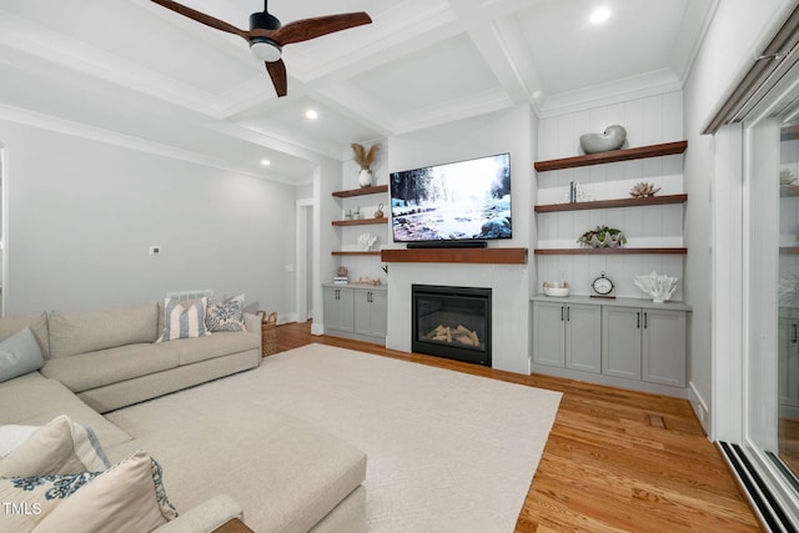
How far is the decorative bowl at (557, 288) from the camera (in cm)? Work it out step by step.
Edges: (542, 289), (570, 289)
True size: about 29.7 cm
Apparent size = 570 - 542 = 28 px
Focal length: about 340 px
Distance = focal length * true size / apparent size = 340 * 29.7 / 28 = 360.6 cm
